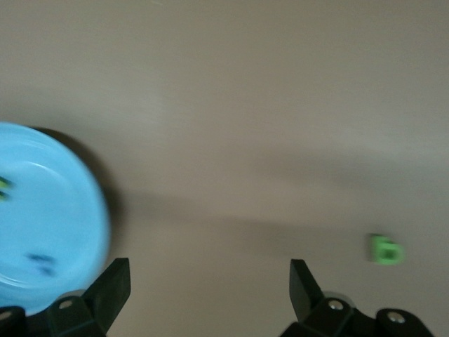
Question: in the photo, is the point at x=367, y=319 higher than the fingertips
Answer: No

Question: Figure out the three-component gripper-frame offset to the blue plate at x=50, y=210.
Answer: 18.0 centimeters left / 0.8 centimeters up / 12.8 centimeters forward

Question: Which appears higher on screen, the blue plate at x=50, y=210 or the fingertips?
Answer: The blue plate at x=50, y=210

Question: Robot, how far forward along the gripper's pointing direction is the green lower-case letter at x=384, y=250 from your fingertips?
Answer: 12.0 centimeters

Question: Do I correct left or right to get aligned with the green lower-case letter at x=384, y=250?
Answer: Right

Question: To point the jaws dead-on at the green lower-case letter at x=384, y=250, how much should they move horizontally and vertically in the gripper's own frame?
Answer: 17.7 centimeters right / 3.2 centimeters down

